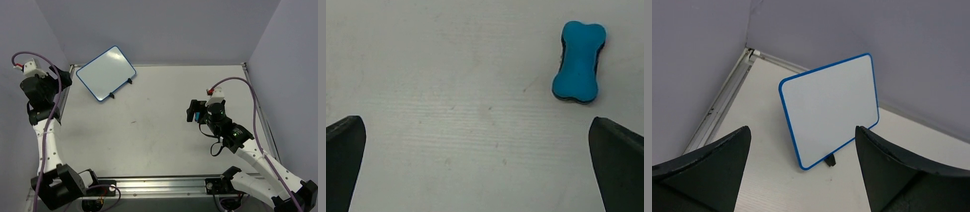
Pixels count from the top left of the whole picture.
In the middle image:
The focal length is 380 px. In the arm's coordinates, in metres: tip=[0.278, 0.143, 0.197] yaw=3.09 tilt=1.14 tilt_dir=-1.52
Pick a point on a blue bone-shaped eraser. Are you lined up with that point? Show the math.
Blue bone-shaped eraser: pixel (580, 62)
Going straight down, the gripper lands at: (521, 149)
Error right in the image ≈ 0.055 m
Error up in the image ≈ 0.071 m
Image right, in the arm's axes = (cos(yaw), sin(yaw)) = (cos(3.09), sin(3.09)) = (-0.999, 0.052)
Image up, in the arm's axes = (-sin(yaw), cos(yaw)) = (-0.052, -0.999)
Move = error right × image right + error up × image up = 0.055 × (-0.999, 0.052) + 0.071 × (-0.052, -0.999) = (-0.059, -0.068) m
New position = tip + move = (0.278, 0.143) + (-0.059, -0.068) = (0.219, 0.075) m
Distance to move = √((-0.059)² + (-0.068)²) = 0.090 m
Lined up (within 0.02 m)? 0.090 ≥ 0.02, so no
